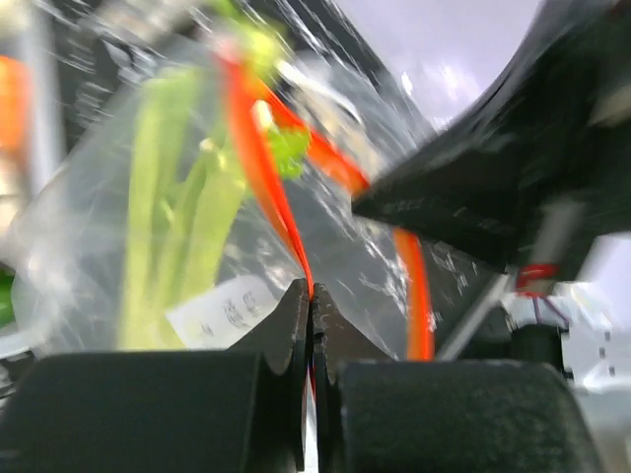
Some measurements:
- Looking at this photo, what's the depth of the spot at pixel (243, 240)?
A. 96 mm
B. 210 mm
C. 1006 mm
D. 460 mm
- D. 460 mm
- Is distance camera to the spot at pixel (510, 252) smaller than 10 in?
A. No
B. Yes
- B. Yes
